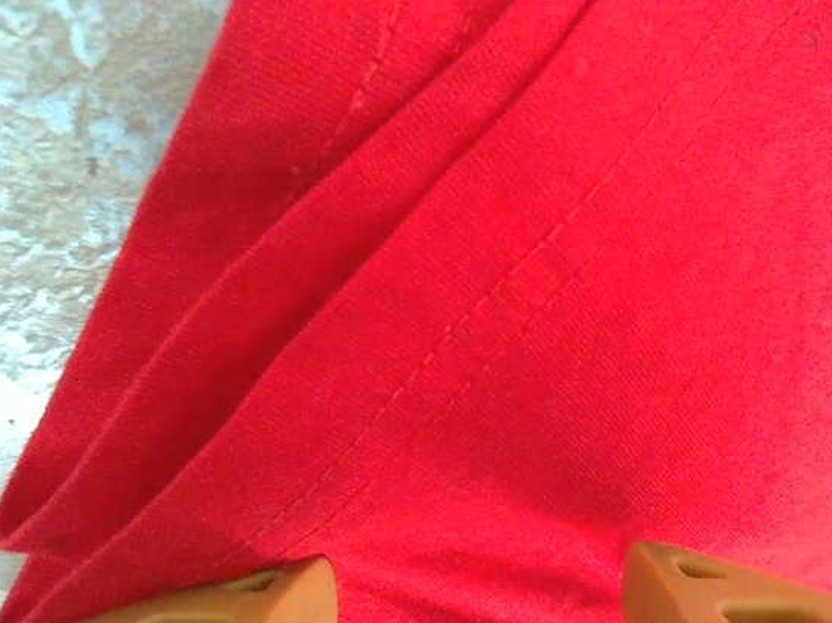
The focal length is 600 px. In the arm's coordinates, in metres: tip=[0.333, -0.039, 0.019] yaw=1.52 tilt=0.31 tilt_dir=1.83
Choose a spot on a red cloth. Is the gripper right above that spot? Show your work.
Red cloth: pixel (503, 285)
Where the gripper would land: (459, 549)
Gap right in the image ≈ 0.005 m
Gap up in the image ≈ 0.045 m
Image right, in the arm's axes = (cos(yaw), sin(yaw)) = (cos(1.52), sin(1.52)) = (0.051, 0.999)
Image up, in the arm's axes = (-sin(yaw), cos(yaw)) = (-0.999, 0.051)
Move = gap right * image right + gap up * image up = 0.005 * (0.051, 0.999) + 0.045 * (-0.999, 0.051) = (-0.045, 0.007) m
Goal = tip + move = (0.333, -0.039) + (-0.045, 0.007) = (0.288, -0.032) m
Distance to move = sqrt((-0.045)^2 + 0.007^2) = 0.046 m
Lined up (within 0.02 m)? 0.046 >= 0.02, so no
